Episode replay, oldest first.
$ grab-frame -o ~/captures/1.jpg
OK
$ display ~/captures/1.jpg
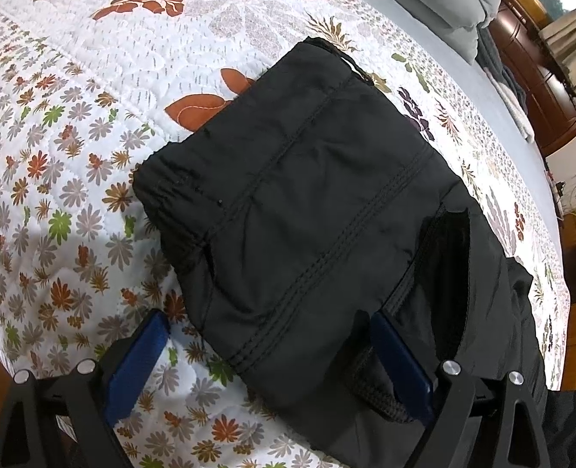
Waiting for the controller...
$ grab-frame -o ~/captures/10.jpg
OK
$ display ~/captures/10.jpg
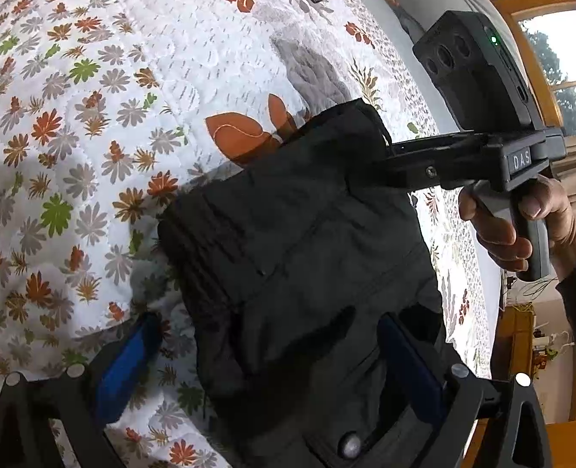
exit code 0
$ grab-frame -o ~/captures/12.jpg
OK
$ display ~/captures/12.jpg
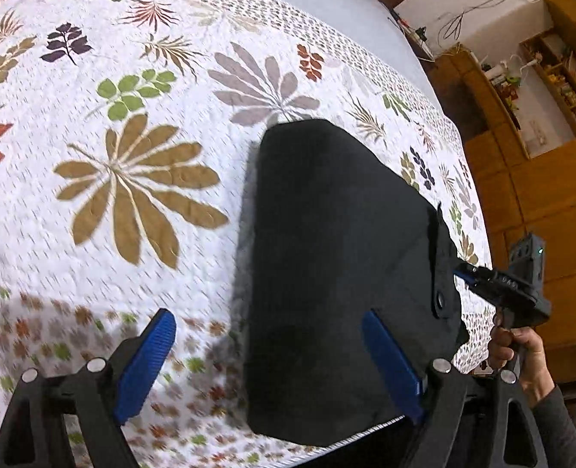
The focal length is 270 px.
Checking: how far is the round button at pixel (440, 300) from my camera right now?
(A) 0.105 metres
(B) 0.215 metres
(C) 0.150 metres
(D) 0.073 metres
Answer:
(B) 0.215 metres
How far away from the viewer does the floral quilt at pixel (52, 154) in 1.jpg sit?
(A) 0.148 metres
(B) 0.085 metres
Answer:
(B) 0.085 metres
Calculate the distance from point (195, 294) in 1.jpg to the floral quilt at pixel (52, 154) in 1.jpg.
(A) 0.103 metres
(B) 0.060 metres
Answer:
(A) 0.103 metres
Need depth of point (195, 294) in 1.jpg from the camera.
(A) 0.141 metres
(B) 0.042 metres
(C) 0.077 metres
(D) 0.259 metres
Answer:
(C) 0.077 metres
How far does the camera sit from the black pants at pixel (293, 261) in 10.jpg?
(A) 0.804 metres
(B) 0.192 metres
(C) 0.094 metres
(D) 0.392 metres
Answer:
(C) 0.094 metres
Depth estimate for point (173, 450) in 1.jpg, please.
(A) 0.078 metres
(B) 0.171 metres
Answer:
(A) 0.078 metres
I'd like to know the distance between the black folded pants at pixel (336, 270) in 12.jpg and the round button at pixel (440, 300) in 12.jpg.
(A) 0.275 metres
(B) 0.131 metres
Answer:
(B) 0.131 metres
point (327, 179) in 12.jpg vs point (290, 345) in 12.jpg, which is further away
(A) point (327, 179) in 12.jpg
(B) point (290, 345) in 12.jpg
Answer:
(A) point (327, 179) in 12.jpg
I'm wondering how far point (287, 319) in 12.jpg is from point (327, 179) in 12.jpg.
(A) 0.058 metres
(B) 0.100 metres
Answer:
(B) 0.100 metres
